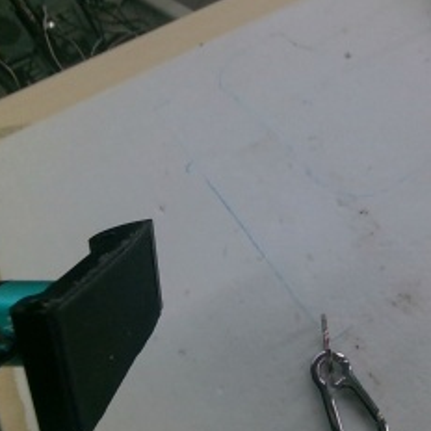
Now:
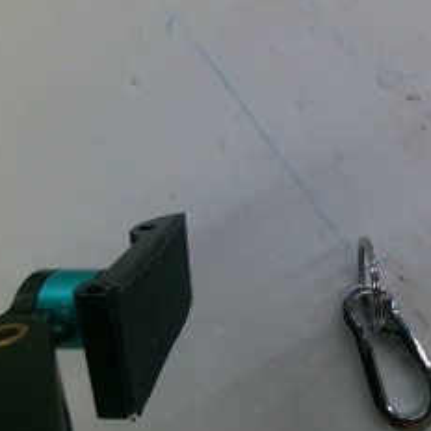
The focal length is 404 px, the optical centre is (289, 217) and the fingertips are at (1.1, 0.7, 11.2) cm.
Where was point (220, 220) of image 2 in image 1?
[221, 307]
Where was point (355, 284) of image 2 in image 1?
[320, 351]
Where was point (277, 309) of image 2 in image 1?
[263, 374]
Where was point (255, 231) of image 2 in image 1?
[247, 315]
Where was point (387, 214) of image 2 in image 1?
[345, 298]
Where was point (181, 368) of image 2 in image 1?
[190, 423]
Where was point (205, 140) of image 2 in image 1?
[211, 249]
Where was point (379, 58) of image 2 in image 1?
[338, 185]
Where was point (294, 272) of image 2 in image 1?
[276, 345]
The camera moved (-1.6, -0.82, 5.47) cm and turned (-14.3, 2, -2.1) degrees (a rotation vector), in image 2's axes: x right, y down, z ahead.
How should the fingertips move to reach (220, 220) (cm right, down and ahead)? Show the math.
Same point in image 1: (221, 307)
Lens distortion: small, but the parallax is too slight for a reliable depth
Estimated depth ≈ 15.0 cm
Right of the camera = (x − centre x) × depth / focal length = (220 − 289) × 15.0 / 404 = -2.6 cm
Down from the camera = (y − centre y) × depth / focal length = (220 − 217) × 15.0 / 404 = 0.1 cm
From the fingertips = (right, down, depth) − fingertips = (-2.6, 0.1, 15.0) − (1.1, 0.7, 11.2) = (-3.7, -0.6, 3.8) cm
Between the fingers? no
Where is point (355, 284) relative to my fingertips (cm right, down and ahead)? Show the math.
Same point in image 1: (320, 351)
Lens distortion: small
Without the rotation = (320, 351) rotated by (14.3, -2, 2.1) degrees = (302, 246)
Shift in x = 302 − 355 = -53 px
Pixels from centre = 302 − 289 = 13 px
Depth = (focal length × move right − pixels from centre × move ahead) / shift = (404 × (-1.6) − 13 × 5.47) / (-53) = (-646.4 − 71.11) / (-53) = -717.51 / (-53) = 13.5 cm
Right of the camera = (x − centre x) × depth / focal length = (355 − 289) × 13.5 / 404 = 2.2 cm
Down from the camera = (y − centre y) × depth / focal length = (284 − 217) × 13.5 / 404 = 2.2 cm
From the fingertips = (right, down, depth) − fingertips = (2.2, 2.2, 13.5) − (1.1, 0.7, 11.2) = (1.1, 1.5, 2.3) cm
Between the fingers? no
